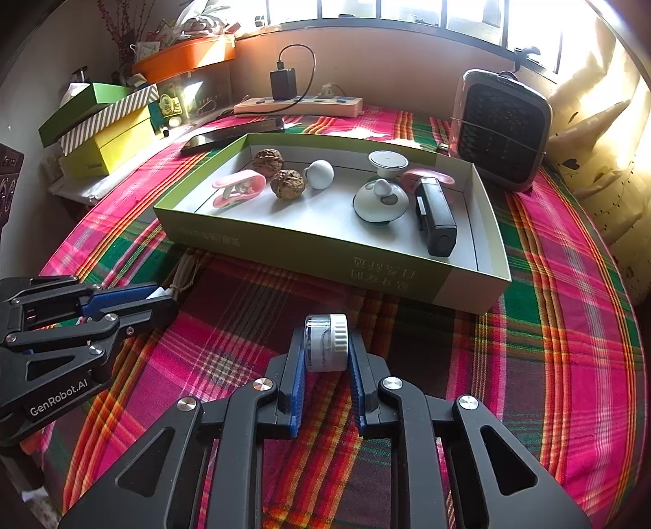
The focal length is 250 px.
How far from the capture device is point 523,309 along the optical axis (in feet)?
0.437

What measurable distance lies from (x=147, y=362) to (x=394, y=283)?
15.5cm

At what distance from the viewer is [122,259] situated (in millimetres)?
176

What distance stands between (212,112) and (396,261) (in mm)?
634

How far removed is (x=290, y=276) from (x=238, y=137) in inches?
10.36

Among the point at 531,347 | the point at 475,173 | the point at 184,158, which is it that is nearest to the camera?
the point at 531,347

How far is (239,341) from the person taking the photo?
130mm

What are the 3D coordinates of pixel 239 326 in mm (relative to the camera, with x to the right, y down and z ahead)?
(-48, 31, 136)

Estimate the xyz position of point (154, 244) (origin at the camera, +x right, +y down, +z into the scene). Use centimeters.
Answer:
(-14.9, -2.5, 18.4)

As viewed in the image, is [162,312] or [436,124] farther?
[436,124]

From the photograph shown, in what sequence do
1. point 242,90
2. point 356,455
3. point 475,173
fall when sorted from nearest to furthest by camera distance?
point 356,455
point 475,173
point 242,90

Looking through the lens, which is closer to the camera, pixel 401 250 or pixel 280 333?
pixel 280 333

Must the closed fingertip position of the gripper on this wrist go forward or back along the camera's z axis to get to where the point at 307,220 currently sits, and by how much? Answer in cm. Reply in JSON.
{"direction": "forward", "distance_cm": 6.0}

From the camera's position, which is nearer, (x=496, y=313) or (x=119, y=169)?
(x=496, y=313)

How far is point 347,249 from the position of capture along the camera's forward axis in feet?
0.408

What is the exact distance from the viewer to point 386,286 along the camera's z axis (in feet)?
0.452

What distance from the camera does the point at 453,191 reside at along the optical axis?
216mm

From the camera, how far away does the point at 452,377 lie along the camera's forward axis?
112mm

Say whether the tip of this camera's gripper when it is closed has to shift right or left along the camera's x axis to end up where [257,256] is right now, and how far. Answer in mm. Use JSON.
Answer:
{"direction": "left", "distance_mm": 42}

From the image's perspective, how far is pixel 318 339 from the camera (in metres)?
0.104

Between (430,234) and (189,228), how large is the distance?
0.537 feet

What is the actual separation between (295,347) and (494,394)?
11.1cm

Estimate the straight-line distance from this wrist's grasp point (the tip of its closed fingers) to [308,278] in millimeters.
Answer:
44

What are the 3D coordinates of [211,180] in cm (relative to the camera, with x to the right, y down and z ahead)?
(-10.6, -8.8, 21.0)

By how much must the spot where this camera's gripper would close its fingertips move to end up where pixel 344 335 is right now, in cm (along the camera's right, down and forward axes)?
(0.8, -1.0, -2.6)

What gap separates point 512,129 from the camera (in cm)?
17.5

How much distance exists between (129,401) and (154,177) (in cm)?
30.2
